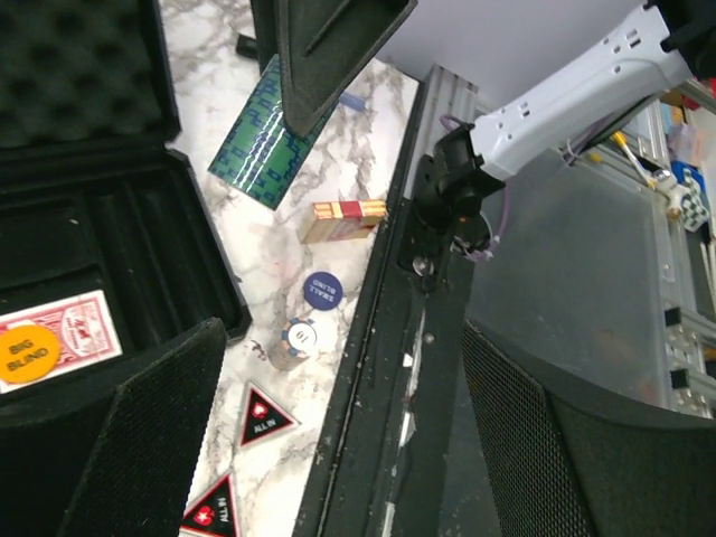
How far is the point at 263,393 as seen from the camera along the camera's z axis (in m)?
0.447

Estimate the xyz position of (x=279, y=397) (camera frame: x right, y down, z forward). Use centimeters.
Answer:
(-8.6, 12.9, 45.7)

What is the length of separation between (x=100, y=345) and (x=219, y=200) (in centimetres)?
20.8

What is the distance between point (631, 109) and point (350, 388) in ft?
1.896

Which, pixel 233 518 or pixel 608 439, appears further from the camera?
pixel 233 518

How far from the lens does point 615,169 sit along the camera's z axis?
0.872 m

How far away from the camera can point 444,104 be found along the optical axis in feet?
2.399

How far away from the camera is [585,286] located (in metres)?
0.704

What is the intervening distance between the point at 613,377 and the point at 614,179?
415 millimetres

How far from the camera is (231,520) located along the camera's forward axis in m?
0.394

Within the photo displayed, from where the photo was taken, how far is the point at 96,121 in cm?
42.4

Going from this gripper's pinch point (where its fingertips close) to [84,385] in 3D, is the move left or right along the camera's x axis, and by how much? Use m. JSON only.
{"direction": "left", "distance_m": 0.051}

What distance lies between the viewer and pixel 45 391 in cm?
34.9

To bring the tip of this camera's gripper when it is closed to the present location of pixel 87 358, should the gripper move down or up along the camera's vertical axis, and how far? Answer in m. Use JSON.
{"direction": "down", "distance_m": 0.055}

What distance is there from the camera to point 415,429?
19.59 inches

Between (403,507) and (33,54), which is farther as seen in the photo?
(403,507)

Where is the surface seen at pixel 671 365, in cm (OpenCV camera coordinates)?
(51.0, 15.0, 71.2)

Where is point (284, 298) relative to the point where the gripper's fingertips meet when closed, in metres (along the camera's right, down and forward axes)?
(-0.081, 0.009, 0.352)

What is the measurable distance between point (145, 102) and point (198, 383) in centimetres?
41.2

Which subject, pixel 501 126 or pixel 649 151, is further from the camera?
pixel 649 151

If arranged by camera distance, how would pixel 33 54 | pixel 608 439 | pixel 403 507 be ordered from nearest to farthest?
pixel 608 439
pixel 33 54
pixel 403 507

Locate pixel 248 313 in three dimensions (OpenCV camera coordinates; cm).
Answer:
(-10.9, 3.9, 42.6)

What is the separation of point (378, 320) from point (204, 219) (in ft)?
0.764

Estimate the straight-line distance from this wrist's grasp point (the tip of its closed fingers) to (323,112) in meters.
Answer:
0.116

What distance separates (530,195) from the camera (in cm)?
73.8

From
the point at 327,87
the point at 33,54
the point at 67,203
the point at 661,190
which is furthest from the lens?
the point at 661,190

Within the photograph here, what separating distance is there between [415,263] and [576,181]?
42.2 centimetres
